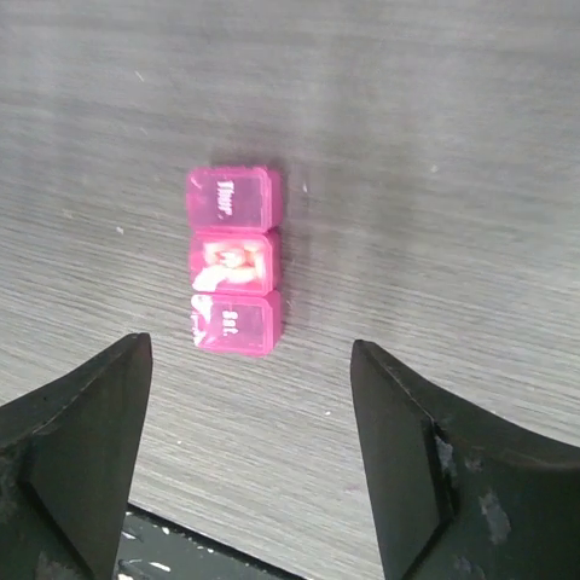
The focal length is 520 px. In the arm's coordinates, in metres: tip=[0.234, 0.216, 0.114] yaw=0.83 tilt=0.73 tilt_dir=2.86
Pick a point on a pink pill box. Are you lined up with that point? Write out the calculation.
Pink pill box: at (233, 259)
Where the gripper would land if lowered straight down: (333, 279)
Error right in the picture ≈ -0.041 m
Error up in the picture ≈ 0.010 m
Picture right, in the arm's axes = (cos(yaw), sin(yaw)) = (cos(0.83), sin(0.83)) = (0.675, 0.738)
Picture up, in the arm's axes = (-sin(yaw), cos(yaw)) = (-0.738, 0.675)
Move = error right · picture right + error up · picture up = -0.041 · (0.675, 0.738) + 0.010 · (-0.738, 0.675) = (-0.035, -0.024) m
New position = tip + move = (0.234, 0.216) + (-0.035, -0.024) = (0.199, 0.192) m
Length of the move = √((-0.035)² + (-0.024)²) = 0.042 m
Lined up (within 0.02 m)? 0.042 ≥ 0.02, so no
